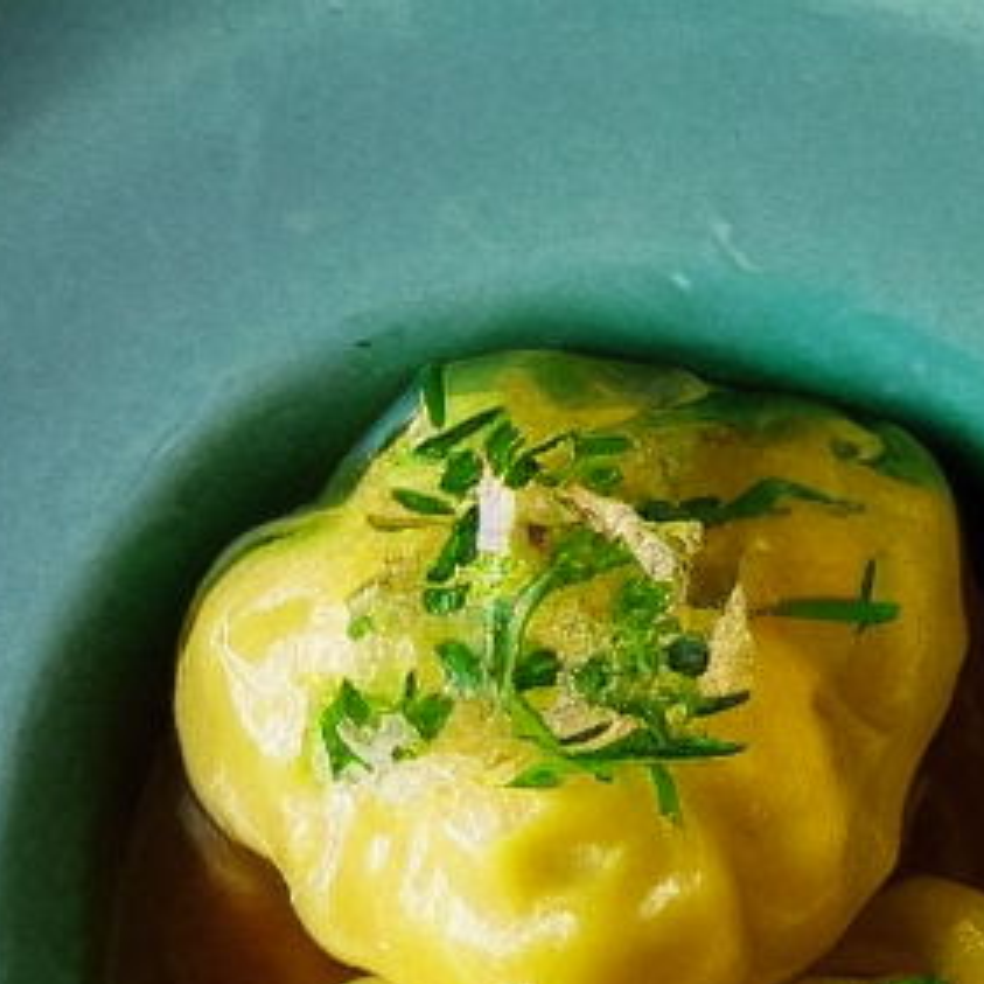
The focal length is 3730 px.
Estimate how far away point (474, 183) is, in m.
0.270
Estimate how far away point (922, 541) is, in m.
0.278
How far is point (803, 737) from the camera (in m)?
0.274
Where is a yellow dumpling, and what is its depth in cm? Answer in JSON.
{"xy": [583, 698], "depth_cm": 26.4}
